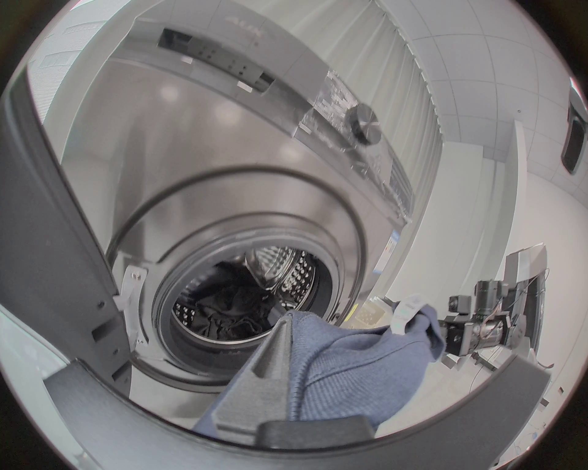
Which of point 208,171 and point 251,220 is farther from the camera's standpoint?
point 251,220

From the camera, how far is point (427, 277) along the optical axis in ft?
5.811

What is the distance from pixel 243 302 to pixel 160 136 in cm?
43.6

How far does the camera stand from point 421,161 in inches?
56.34

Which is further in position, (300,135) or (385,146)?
(385,146)

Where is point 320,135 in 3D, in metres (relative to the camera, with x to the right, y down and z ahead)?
(0.029, -0.109, 0.155)

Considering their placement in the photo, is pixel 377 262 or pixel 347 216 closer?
pixel 347 216

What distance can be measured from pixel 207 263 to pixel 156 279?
0.197ft

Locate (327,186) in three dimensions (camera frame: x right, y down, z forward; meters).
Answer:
(0.043, -0.061, 0.192)

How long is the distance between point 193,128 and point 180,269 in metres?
0.134

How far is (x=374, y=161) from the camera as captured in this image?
20.7 centimetres

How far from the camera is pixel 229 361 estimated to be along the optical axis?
262mm

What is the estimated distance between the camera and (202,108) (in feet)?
0.323

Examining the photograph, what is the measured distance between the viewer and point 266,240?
17.7cm

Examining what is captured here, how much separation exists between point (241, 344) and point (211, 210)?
0.333 metres

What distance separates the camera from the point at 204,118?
10.3cm

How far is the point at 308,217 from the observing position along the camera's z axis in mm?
204

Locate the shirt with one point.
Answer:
(361, 374)
